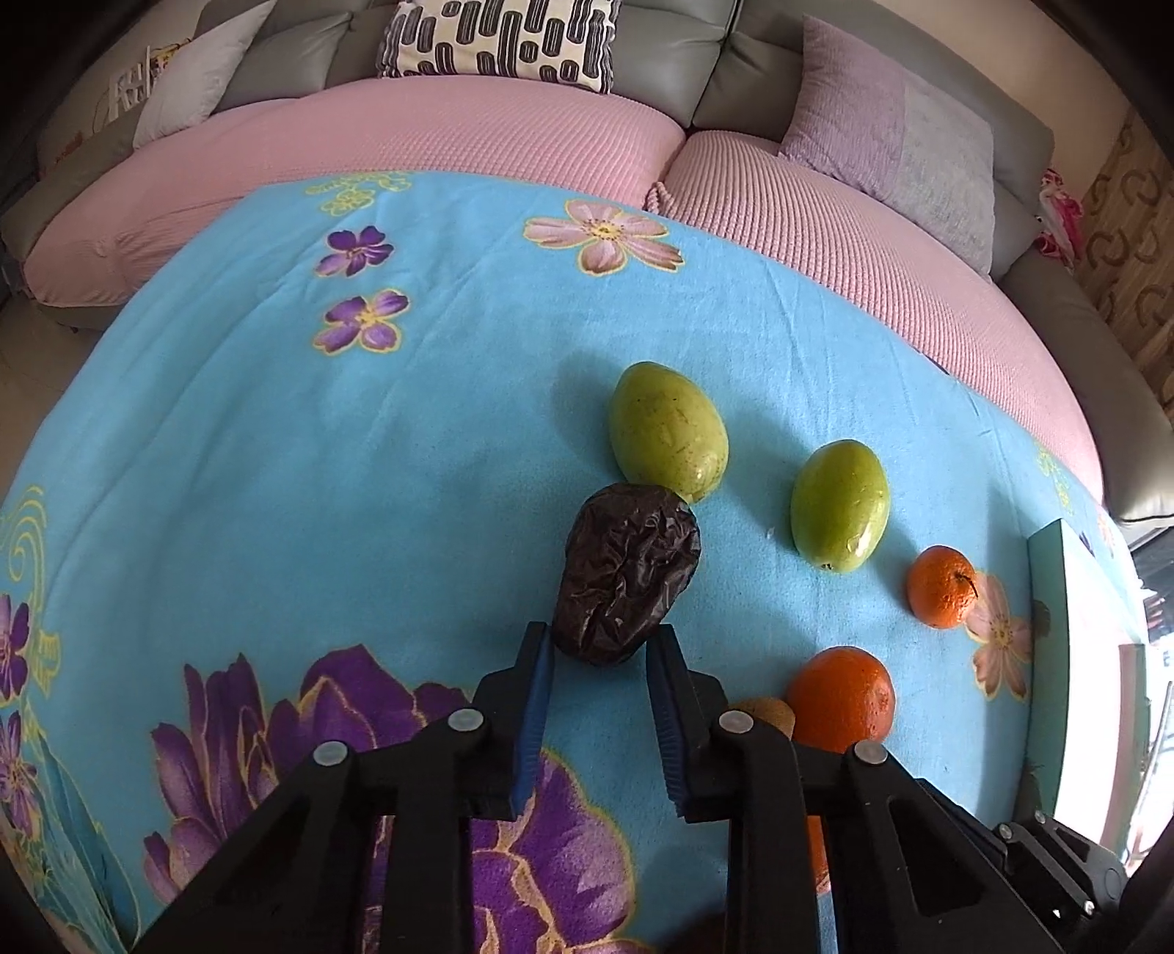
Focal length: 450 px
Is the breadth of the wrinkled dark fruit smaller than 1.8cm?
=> Nope
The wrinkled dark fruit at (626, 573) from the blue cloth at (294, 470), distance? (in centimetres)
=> 11
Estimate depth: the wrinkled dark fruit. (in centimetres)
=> 12
